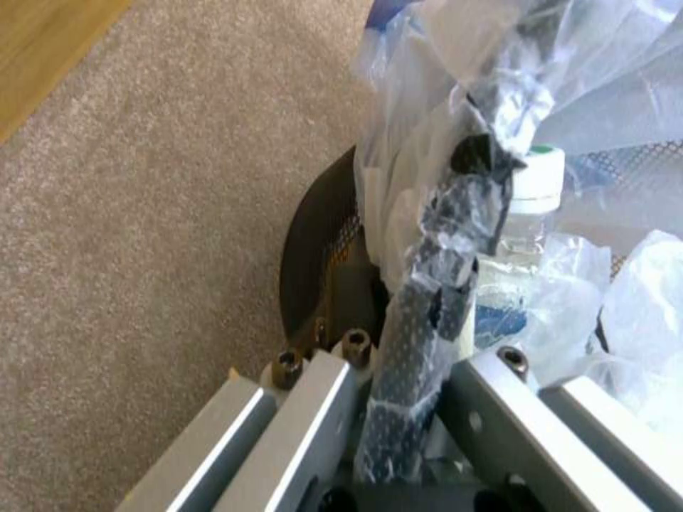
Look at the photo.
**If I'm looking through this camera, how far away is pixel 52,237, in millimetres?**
282 millimetres

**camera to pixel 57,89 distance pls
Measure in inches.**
11.9 inches

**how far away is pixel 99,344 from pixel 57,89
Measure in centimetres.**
17.5 centimetres

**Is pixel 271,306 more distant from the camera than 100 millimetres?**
Yes

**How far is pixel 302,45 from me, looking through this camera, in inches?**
15.9 inches

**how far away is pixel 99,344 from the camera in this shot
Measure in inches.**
11.1 inches

